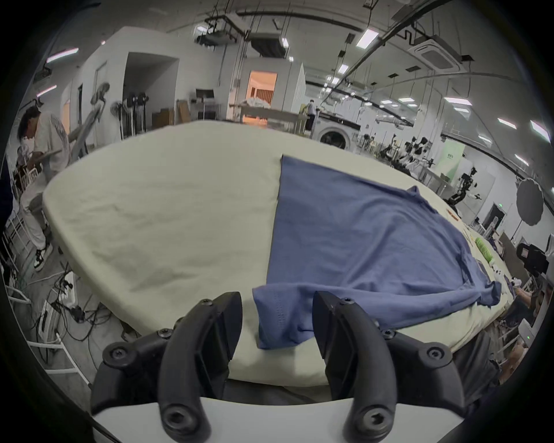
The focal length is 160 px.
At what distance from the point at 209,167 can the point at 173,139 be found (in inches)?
13.94

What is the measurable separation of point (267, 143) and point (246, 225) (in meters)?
0.526

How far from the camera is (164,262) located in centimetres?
14.0

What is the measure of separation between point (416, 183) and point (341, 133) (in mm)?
1302

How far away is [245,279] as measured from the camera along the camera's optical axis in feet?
0.501

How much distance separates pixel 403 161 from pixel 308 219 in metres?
6.032

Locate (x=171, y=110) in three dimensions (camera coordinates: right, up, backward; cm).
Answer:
(-323.8, 343.6, -355.4)

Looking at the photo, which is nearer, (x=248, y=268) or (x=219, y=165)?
(x=248, y=268)

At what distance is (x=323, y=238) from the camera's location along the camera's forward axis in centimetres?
22.0

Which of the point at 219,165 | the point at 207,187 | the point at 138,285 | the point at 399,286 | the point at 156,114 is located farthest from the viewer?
the point at 156,114

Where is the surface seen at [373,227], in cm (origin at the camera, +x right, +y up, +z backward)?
(17.5, -1.0, -26.5)

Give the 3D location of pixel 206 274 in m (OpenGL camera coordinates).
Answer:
(-0.069, -0.051, -0.146)

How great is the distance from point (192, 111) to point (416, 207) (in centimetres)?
657.2

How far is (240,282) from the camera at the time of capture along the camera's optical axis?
0.489 ft

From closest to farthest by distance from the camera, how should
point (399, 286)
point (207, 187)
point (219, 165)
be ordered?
point (399, 286)
point (207, 187)
point (219, 165)

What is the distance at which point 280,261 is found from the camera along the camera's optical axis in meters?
0.180

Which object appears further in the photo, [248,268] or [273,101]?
[273,101]

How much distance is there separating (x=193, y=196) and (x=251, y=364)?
0.233 metres

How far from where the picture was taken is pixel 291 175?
361 millimetres

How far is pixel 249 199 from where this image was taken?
0.257 meters

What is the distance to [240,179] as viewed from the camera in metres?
0.305

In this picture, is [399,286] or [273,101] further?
[273,101]

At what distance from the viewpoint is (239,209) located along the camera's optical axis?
0.231 m
